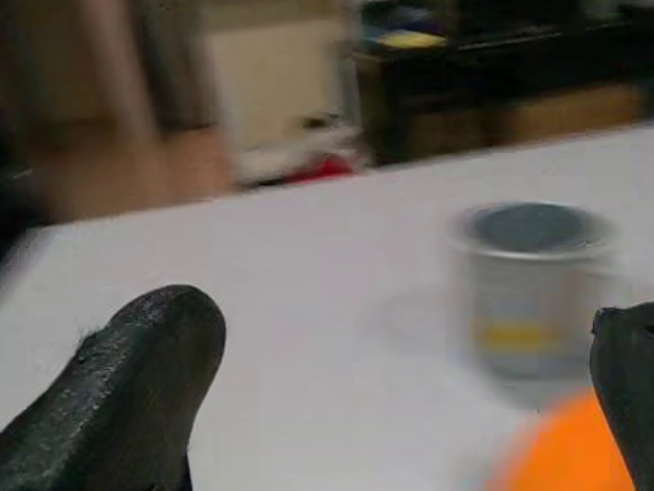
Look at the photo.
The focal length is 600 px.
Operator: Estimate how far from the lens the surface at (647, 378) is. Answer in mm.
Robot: 80 millimetres, roughly.
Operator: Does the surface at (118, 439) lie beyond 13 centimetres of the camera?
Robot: no
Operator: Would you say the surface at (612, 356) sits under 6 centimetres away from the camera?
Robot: no
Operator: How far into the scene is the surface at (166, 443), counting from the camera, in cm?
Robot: Roughly 8 centimetres.
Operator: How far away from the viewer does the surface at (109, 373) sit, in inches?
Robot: Around 3 inches.
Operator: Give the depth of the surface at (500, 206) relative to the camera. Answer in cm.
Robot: I'd say 35 centimetres.
